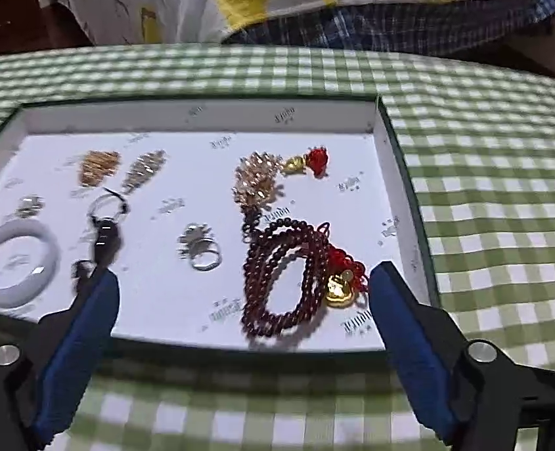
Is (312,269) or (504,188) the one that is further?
(504,188)

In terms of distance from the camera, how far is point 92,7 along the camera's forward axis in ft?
3.247

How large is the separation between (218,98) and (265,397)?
0.227 m

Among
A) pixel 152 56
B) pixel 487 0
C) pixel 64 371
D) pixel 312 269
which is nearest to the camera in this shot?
pixel 64 371

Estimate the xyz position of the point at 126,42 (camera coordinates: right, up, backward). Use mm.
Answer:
(-347, 417, -813)

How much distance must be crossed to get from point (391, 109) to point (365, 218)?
0.160 m

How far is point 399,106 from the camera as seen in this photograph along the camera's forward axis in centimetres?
37.4

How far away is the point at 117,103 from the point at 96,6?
0.890 metres

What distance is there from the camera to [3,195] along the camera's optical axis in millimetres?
274

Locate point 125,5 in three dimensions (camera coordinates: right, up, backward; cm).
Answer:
(-31.9, 46.0, -71.7)

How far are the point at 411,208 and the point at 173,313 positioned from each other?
0.149m

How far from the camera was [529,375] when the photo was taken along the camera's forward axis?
7.6 centimetres

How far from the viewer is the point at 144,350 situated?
179mm

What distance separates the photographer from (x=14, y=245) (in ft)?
0.794

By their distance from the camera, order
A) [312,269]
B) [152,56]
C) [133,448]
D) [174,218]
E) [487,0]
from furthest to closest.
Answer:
1. [487,0]
2. [152,56]
3. [174,218]
4. [312,269]
5. [133,448]

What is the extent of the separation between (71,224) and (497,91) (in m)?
0.464

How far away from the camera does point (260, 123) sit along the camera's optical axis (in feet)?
1.053

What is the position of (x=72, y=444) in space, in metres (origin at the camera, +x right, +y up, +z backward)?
(-0.099, -0.115, -0.163)

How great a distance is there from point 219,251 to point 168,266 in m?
0.033

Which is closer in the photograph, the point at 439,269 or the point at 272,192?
the point at 439,269

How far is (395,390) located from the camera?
7.46 inches

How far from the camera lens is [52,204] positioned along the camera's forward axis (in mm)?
269

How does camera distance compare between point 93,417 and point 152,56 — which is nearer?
point 93,417
